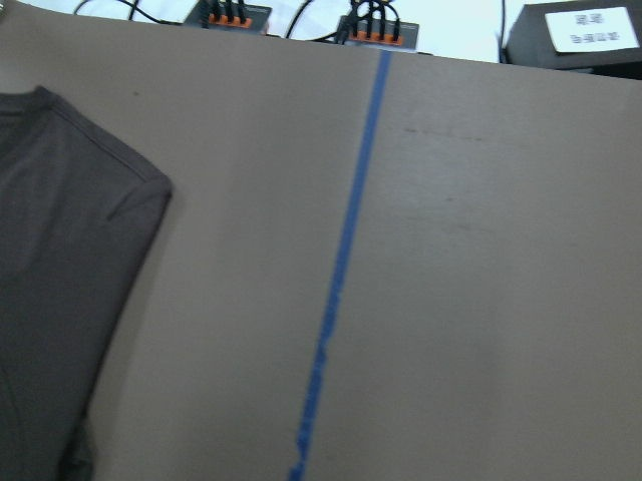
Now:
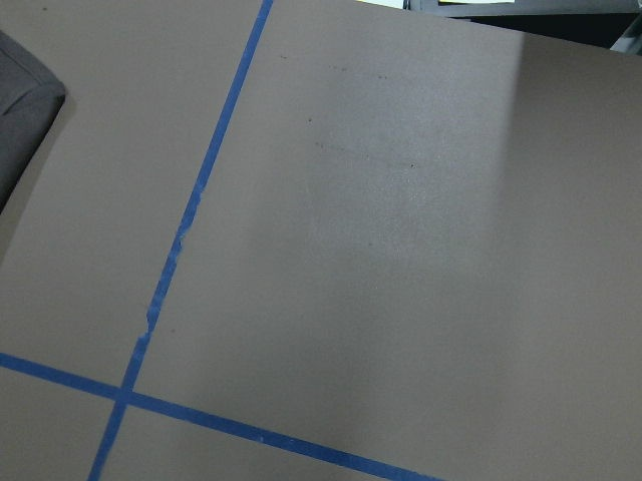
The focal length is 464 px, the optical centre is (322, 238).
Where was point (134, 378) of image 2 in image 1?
out of view
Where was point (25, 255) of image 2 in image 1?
[151, 379]
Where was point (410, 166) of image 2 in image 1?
[570, 247]
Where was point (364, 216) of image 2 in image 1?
[528, 309]
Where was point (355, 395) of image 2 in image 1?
out of view
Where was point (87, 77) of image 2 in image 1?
[193, 168]
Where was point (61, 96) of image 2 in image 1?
[168, 192]
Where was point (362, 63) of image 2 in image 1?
[496, 131]
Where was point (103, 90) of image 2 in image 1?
[213, 182]
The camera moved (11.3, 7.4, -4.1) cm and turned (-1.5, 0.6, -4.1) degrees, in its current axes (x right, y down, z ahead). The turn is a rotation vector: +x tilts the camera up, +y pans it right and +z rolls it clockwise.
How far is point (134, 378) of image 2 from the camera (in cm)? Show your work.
In image 1: out of view, so can't triangulate
Estimated depth ≈ 36.5 cm
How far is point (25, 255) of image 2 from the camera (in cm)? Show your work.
In image 1: (151, 379)
Lens distortion: small
Corrected for the turn = (151, 379) rotated by (1.5, -0.6, 4.1) degrees = (138, 354)
Parallax in x = 138 − 25 = 113 px
Pixels from centre = 138 − 322 = -184 px
Depth = (focal length × move right − pixels from centre × move ahead) ÷ parallax = (464 × 11.3 − (-184) × (-4.1)) ÷ 113 = (5243.2 − 754.4) ÷ 113 = 4488.8 ÷ 113 = 39.7 cm
